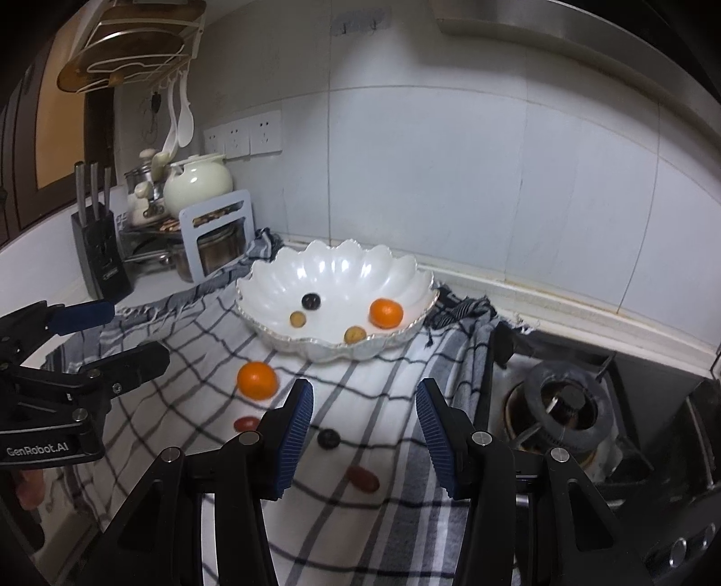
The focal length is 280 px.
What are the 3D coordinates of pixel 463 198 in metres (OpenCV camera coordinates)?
(0.159, -0.179, 0.400)

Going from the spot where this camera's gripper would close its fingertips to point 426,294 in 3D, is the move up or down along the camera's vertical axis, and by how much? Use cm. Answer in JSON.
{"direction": "up", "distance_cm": 5.8}

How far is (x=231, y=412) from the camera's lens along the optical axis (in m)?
0.263

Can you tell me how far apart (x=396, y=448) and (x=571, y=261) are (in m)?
0.405

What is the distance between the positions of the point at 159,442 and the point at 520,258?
0.570 meters

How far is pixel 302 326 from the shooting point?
15.11 inches

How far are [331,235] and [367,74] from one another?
0.319 meters

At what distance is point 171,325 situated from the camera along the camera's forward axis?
36.5 cm

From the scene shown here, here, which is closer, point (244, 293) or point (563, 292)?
point (244, 293)

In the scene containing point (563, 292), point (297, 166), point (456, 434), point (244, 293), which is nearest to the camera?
point (456, 434)

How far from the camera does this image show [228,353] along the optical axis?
1.116ft

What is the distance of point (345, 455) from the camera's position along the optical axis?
232 mm

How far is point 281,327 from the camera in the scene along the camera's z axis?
0.375 m

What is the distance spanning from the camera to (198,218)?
43.8cm

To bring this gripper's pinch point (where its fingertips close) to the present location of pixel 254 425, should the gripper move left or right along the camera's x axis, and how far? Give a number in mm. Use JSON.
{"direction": "left", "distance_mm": 110}

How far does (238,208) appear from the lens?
518mm

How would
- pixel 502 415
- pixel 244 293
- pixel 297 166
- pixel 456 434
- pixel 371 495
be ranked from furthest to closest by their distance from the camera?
pixel 297 166 → pixel 244 293 → pixel 502 415 → pixel 371 495 → pixel 456 434

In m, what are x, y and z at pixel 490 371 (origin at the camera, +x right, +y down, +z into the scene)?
(0.128, 0.062, 0.259)

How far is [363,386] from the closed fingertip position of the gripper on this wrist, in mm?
185

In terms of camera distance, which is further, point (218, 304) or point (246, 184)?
point (246, 184)

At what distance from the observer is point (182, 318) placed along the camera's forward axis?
39.1 cm

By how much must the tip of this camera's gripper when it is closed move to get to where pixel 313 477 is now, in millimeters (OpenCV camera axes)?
(-47, 112, 83)

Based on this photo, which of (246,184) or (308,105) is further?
(246,184)

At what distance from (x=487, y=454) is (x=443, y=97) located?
17.97 inches

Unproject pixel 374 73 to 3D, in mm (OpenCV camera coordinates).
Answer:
(16, -389, 333)

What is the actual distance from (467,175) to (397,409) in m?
0.354

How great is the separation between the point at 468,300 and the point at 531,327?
0.123 metres
